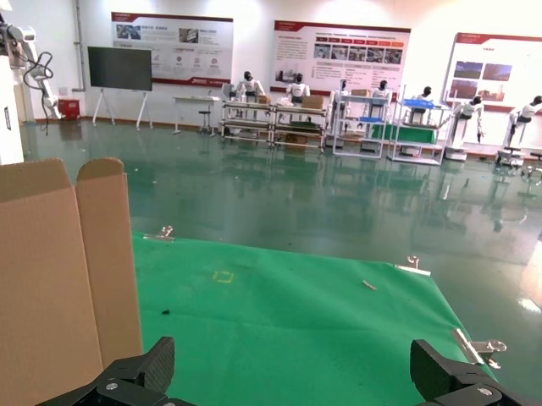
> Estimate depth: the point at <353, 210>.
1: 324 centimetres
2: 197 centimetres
1: 324 centimetres
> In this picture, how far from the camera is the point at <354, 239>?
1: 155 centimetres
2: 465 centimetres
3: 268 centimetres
3: 268 centimetres
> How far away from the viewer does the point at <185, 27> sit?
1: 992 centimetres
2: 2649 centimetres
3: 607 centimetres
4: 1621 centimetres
3: 607 centimetres
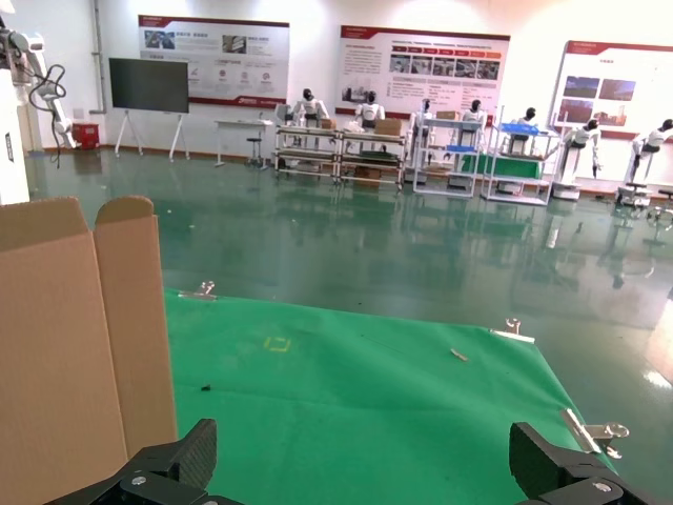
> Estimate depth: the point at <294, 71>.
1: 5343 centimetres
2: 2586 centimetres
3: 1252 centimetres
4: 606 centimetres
4: 606 centimetres
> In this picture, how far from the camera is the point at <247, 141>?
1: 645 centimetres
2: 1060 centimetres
1: 645 centimetres
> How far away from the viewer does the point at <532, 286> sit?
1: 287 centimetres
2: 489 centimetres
1: 287 centimetres
